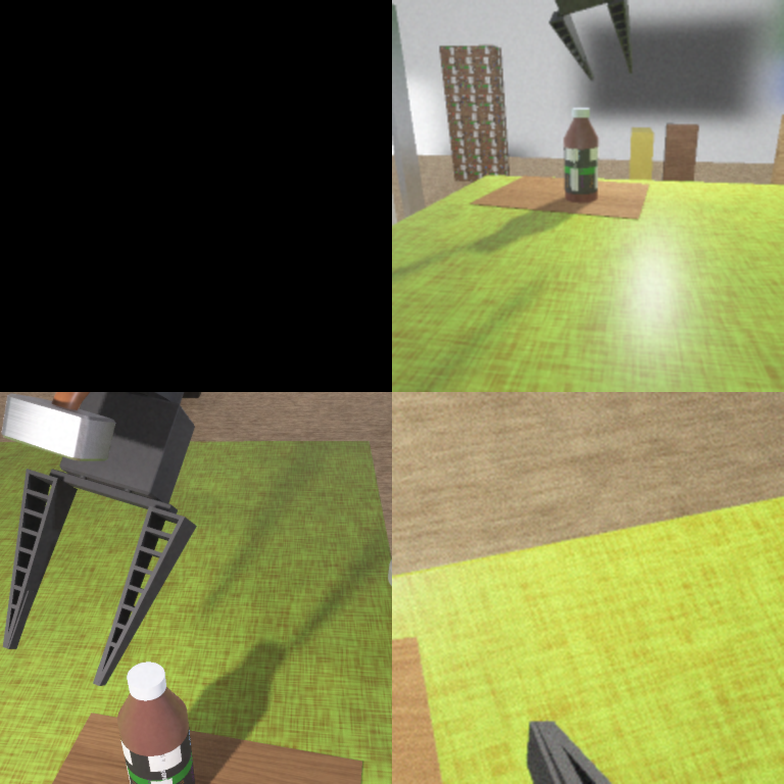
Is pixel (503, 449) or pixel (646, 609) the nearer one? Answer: pixel (646, 609)
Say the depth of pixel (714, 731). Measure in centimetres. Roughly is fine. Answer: approximately 43 cm
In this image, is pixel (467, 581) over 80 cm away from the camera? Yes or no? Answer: no
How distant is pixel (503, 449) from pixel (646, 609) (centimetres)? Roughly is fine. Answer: approximately 96 cm
